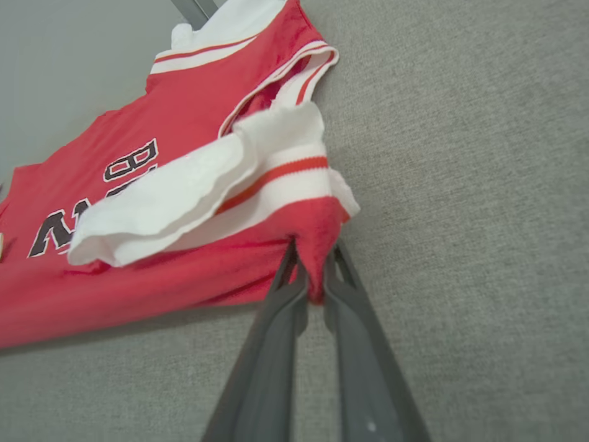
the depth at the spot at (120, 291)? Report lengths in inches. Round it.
about 6 in
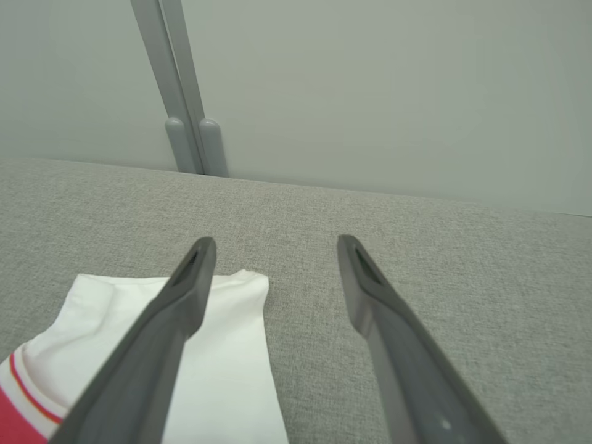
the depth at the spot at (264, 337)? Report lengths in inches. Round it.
about 7 in
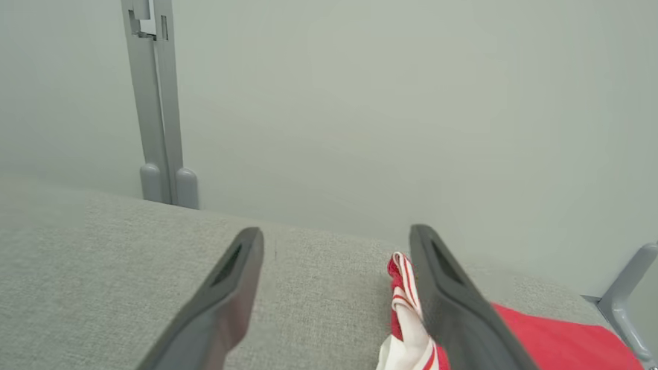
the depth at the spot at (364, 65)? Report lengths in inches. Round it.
about 24 in
